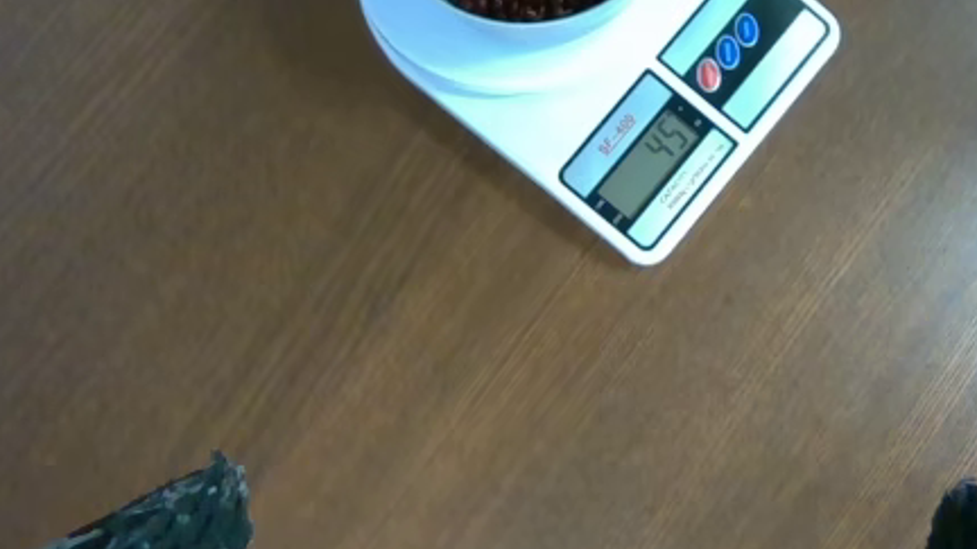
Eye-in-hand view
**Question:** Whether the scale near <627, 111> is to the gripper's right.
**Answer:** yes

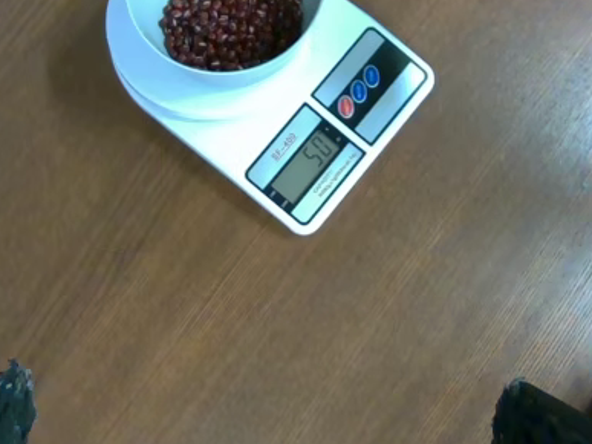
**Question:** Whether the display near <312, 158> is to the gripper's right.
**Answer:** yes

